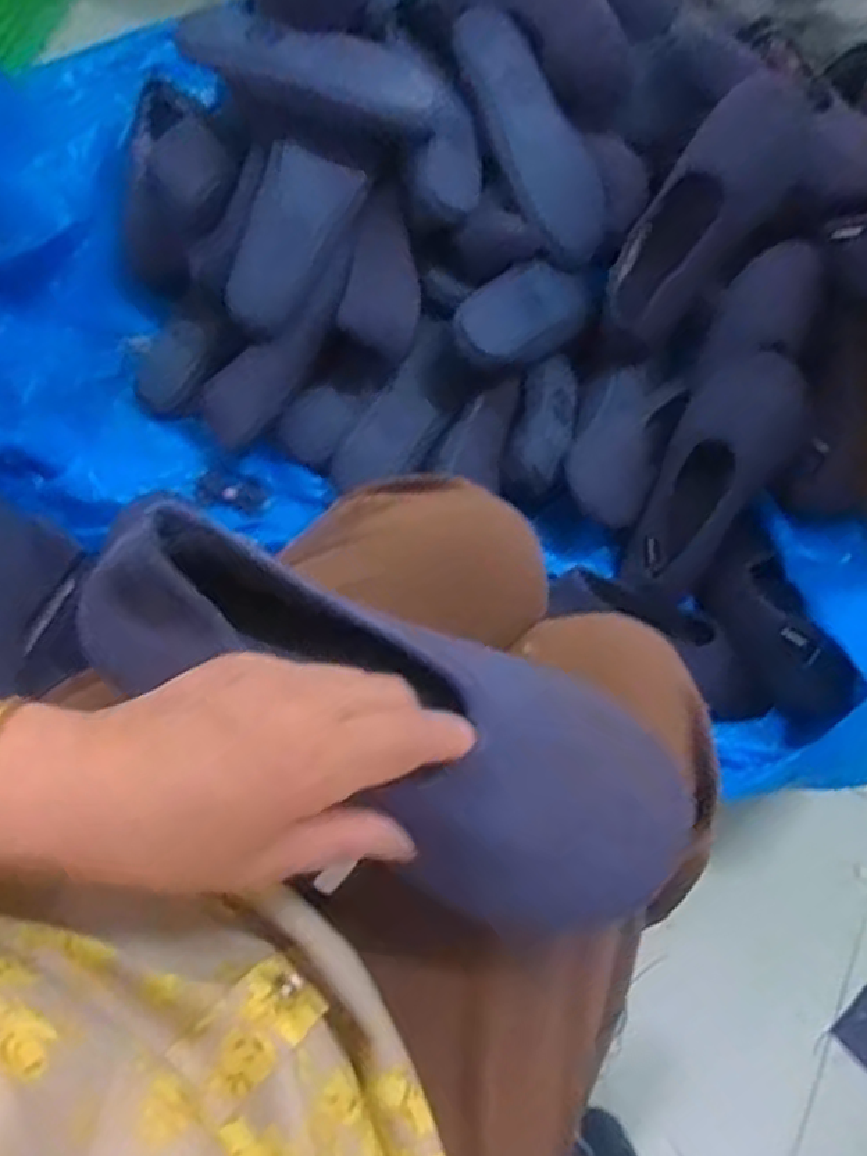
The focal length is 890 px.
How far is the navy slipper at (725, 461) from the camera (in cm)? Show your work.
Opposite edges: (777, 354), (659, 591)
Real size across the view ≈ 25.1 cm
Size in the image = √((777 − 659)² + (591 − 354)²) = 265 px
Distance = focal length × real size / size in the image = 890 × 25.1 / 265 = 84.3 cm
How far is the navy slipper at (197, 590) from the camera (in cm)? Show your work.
Opposite edges: (115, 528), (660, 892)
Real size across the view ≈ 25.9 cm
Size in the image = √((660 − 115)² + (892 − 528)²) = 655 px
Distance = focal length × real size / size in the image = 890 × 25.9 / 655 = 35.2 cm
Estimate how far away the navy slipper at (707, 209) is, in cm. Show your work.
Opposite edges: (796, 86), (610, 334)
Real size across the view ≈ 29.4 cm
Size in the image = √((796 − 610)² + (334 − 86)²) = 310 px
Distance = focal length × real size / size in the image = 890 × 29.4 / 310 = 84.4 cm
